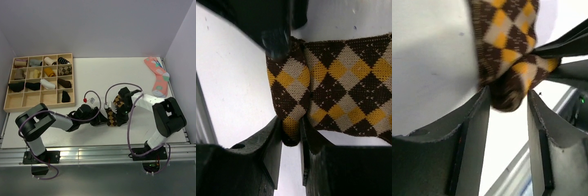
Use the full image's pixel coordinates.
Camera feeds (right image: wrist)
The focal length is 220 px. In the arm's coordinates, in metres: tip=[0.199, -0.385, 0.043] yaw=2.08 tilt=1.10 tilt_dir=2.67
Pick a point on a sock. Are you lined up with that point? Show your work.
Sock: pixel (507, 16)
Spot straight below the gripper: (498, 90)
Error right in the picture ≈ 0.029 m
Error up in the picture ≈ 0.047 m
Picture right, in the arm's axes = (cos(yaw), sin(yaw)) = (cos(2.08), sin(2.08)) = (-0.487, 0.873)
Picture up, in the arm's axes = (-sin(yaw), cos(yaw)) = (-0.873, -0.487)
Move = error right * picture right + error up * picture up = 0.029 * (-0.487, 0.873) + 0.047 * (-0.873, -0.487) = (-0.055, 0.002) m
New position = tip + move = (0.199, -0.385) + (-0.055, 0.002) = (0.144, -0.383) m
Length of the move = sqrt((-0.055)^2 + 0.002^2) = 0.055 m
Lined up (within 0.02 m)? 0.055 >= 0.02, so no
